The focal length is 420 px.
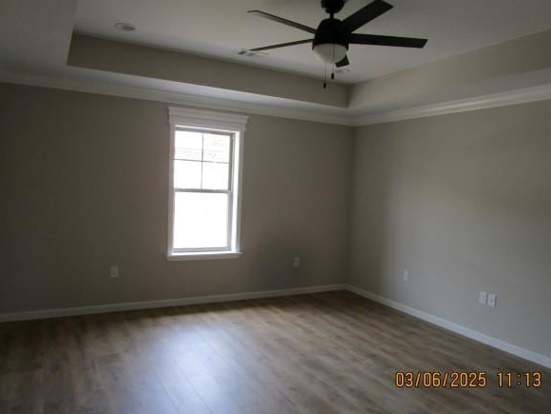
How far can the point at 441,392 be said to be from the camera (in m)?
2.98

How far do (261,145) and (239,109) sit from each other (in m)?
0.50

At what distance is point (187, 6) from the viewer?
292 centimetres

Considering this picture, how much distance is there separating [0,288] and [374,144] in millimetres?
4451

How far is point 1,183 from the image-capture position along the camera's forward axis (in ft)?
12.8

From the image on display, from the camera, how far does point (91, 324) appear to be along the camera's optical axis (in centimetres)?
404

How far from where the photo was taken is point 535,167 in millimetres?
3662

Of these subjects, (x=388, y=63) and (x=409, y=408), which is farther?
(x=388, y=63)

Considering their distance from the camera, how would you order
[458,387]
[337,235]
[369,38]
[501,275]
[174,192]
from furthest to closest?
[337,235] > [174,192] > [501,275] > [458,387] > [369,38]

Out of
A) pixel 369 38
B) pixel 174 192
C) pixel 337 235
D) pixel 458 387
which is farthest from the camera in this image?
pixel 337 235

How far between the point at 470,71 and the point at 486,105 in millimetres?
627

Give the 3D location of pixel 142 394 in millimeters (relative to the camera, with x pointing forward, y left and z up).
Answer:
(2758, 885, -1242)

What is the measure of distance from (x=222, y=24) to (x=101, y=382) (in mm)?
2754

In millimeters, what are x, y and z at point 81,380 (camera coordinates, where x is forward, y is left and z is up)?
(2927, 1366, -1217)

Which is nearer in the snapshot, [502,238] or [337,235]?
[502,238]

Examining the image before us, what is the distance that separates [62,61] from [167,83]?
3.11ft

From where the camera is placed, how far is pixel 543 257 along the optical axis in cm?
358

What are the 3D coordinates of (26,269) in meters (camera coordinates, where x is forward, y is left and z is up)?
(4.05, 2.41, -0.61)

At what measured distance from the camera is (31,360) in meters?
3.21

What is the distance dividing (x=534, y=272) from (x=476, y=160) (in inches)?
46.7

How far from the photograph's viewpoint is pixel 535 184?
12.0 ft

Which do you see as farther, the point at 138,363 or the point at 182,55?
the point at 182,55

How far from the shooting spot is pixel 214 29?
3.36 m
